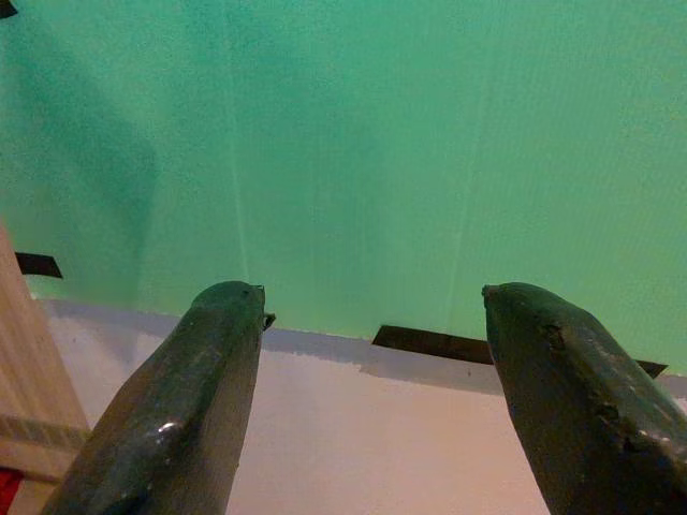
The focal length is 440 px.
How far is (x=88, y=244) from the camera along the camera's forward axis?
0.907 feet

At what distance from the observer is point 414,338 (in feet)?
0.876

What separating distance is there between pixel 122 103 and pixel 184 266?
3.90 inches

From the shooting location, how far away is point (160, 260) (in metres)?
0.271

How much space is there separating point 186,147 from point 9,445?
82.7cm

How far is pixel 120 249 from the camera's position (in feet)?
0.896

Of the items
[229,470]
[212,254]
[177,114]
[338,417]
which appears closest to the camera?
[229,470]

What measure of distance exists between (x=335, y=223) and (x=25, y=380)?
25.69 inches

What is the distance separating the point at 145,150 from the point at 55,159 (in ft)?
0.199

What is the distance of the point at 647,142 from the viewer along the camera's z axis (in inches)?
7.78

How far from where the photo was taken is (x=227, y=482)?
0.073 meters

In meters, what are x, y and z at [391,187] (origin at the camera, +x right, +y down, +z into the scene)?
(0.025, -0.035, 0.225)

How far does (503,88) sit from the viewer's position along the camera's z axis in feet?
0.643

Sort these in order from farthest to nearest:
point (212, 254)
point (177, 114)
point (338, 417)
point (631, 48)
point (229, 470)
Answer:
point (338, 417) → point (212, 254) → point (177, 114) → point (631, 48) → point (229, 470)

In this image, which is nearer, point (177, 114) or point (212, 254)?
point (177, 114)

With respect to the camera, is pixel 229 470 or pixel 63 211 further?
pixel 63 211

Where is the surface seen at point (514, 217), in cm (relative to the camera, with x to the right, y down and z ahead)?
(8.9, -1.9, 22.2)

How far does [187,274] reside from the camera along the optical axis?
0.272 metres

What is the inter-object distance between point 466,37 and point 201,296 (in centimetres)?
16.8

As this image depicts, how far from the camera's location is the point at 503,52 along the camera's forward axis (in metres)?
0.189

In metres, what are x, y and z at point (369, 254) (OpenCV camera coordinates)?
(0.015, 0.000, 0.245)

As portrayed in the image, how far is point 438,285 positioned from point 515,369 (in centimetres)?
16.5

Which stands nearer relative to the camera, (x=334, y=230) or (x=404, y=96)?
(x=404, y=96)
